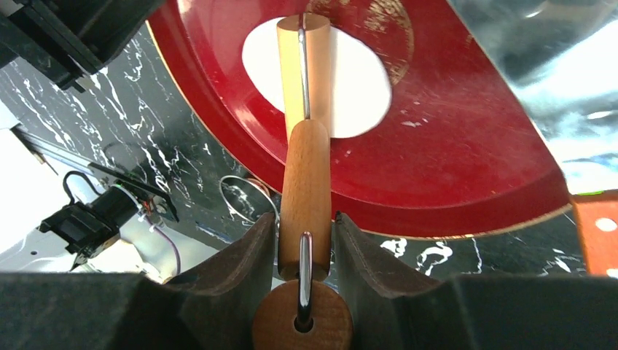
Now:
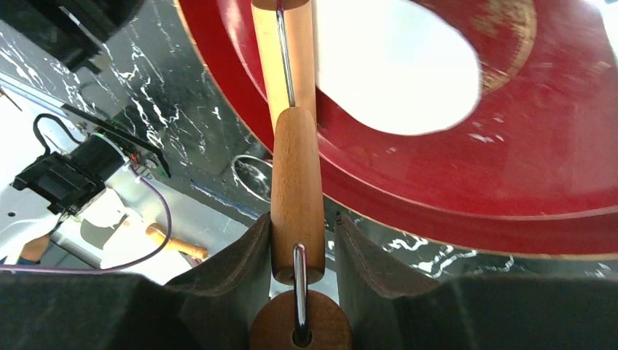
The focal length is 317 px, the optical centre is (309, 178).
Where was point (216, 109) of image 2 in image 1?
[205, 145]
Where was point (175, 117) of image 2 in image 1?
[176, 158]
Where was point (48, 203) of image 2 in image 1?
[66, 243]
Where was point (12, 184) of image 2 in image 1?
[38, 228]
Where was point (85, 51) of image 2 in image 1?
[72, 74]
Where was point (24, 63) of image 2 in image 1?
[61, 129]
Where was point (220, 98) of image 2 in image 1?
[207, 134]
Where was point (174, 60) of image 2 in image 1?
[170, 107]
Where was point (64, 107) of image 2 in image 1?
[90, 165]
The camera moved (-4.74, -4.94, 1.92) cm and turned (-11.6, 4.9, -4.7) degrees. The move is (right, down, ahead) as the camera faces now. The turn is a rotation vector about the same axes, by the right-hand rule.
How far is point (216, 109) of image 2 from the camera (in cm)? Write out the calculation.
In image 1: (205, 145)
Lens distortion: small
With the camera's turn undone = (205, 145) rotated by (11.6, -4.9, 4.7) degrees = (174, 65)
Parallax in y = 65 − 109 = -44 px
Pixels from centre = 65 − 178 = -113 px
Depth = (focal length × move down − pixels from centre × move ahead) / parallax = (317 × (-4.94) − (-113) × 1.92) / (-44) = (-1565.98 − (-216.96)) / (-44) = -1349.02 / (-44) = 30.7 cm
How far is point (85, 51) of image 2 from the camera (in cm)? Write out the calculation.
In image 1: (72, 74)
Lens distortion: small
With the camera's turn undone = (72, 74) rotated by (11.6, -4.9, 4.7) degrees = (12, -40)
Parallax in y = -40 − 51 = -91 px
Pixels from centre = -40 − 178 = -218 px
Depth = (focal length × move down − pixels from centre × move ahead) / parallax = (317 × (-4.94) − (-218) × 1.92) / (-91) = (-1565.98 − (-418.56)) / (-91) = -1147.42 / (-91) = 12.6 cm
